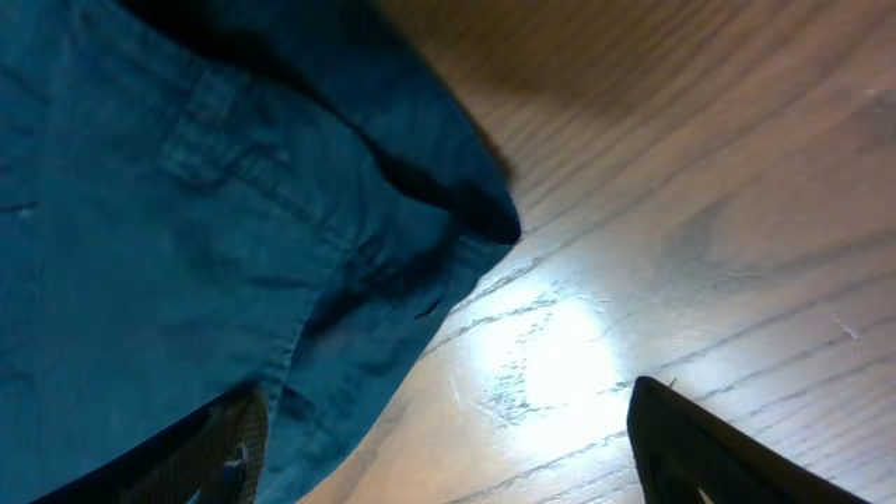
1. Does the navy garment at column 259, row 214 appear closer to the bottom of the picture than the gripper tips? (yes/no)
No.
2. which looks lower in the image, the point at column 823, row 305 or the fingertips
The fingertips.
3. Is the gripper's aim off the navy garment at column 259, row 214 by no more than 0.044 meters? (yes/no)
No.
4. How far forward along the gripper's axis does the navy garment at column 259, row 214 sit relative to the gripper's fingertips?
11.1 centimeters.
